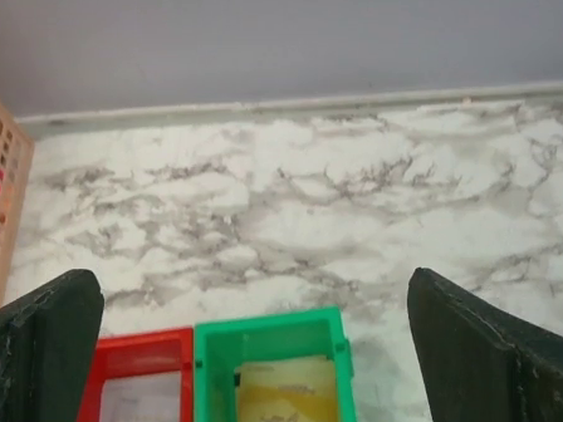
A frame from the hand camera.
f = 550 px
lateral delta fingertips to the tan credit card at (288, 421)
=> Right: 20 millimeters
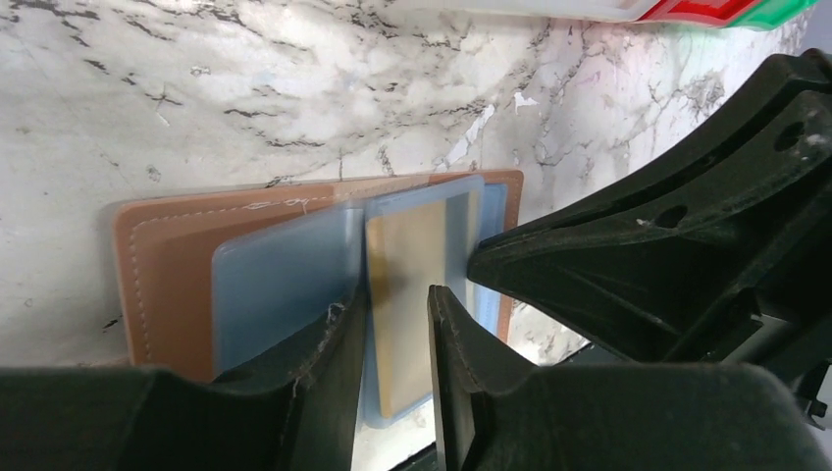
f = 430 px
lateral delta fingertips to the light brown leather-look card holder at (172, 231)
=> Left: 55 millimeters
